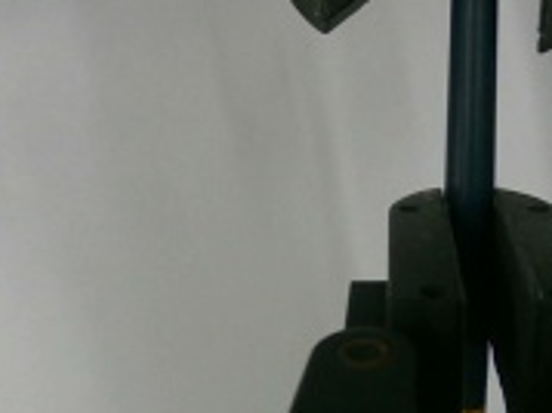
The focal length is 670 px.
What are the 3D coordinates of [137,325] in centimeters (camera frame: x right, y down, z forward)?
(-4.8, 4.3, 25.6)

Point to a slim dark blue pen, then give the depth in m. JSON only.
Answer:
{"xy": [470, 16], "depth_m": 0.083}

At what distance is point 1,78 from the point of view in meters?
0.258

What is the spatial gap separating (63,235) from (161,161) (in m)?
0.048

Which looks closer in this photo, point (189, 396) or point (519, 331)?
point (519, 331)

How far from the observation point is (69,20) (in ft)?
0.805

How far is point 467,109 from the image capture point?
0.085m

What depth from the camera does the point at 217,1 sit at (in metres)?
0.226

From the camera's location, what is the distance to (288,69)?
0.725ft

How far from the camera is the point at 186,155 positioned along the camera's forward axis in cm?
23.8

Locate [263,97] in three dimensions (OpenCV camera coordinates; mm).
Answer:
(-3, -36, 225)

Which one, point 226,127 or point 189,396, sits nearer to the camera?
point 226,127

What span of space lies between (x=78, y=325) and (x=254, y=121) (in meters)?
0.102

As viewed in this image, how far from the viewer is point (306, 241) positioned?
0.748 feet

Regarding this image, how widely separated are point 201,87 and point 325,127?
0.044 m

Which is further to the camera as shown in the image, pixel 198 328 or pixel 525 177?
pixel 198 328

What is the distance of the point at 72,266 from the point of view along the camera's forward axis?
0.856ft
